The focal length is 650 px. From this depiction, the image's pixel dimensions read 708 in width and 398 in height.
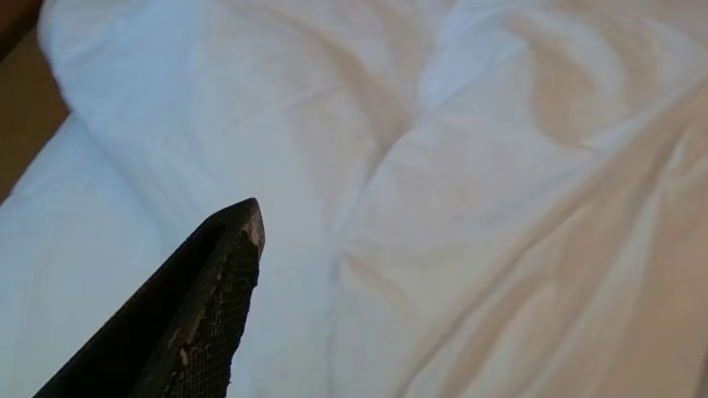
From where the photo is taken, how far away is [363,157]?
451 mm

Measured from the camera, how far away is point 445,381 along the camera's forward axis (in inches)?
11.50

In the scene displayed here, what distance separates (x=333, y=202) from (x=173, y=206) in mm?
128

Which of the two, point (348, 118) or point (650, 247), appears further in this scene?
point (348, 118)

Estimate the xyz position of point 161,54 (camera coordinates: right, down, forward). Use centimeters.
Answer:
(-14.6, -11.1, 54.9)

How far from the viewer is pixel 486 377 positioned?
290mm

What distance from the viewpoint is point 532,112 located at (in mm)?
436

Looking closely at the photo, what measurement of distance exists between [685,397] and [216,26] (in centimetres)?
44.1

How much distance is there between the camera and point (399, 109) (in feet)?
1.603

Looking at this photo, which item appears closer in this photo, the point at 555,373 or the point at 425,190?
the point at 555,373

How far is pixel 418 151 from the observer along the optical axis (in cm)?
43.3

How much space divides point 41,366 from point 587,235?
356 mm

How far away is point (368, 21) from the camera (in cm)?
58.4

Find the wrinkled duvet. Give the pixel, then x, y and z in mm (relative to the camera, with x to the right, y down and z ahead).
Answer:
[510,259], at (83, 32, 336)

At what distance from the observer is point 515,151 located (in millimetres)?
414

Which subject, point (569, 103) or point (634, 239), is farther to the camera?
point (569, 103)

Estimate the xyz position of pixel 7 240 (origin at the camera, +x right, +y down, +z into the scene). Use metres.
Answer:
(-0.265, 0.034, 0.553)

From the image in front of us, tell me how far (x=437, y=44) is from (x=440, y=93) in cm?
8.0
